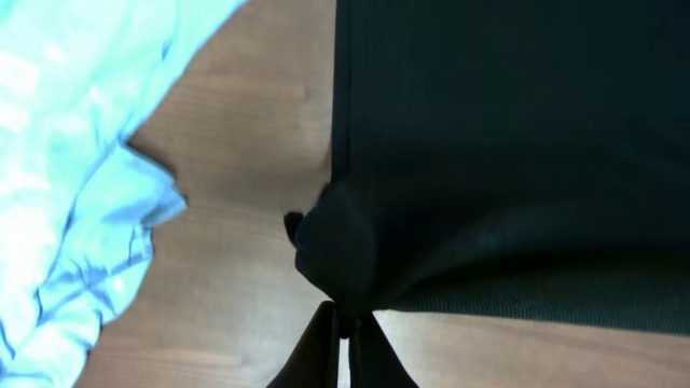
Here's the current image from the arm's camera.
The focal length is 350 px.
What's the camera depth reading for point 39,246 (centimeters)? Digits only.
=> 31.7
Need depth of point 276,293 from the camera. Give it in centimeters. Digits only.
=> 35.6
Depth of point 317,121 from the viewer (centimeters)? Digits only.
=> 32.6
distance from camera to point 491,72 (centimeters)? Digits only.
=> 31.9
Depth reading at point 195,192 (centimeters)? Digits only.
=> 33.4
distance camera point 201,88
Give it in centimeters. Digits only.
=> 31.7
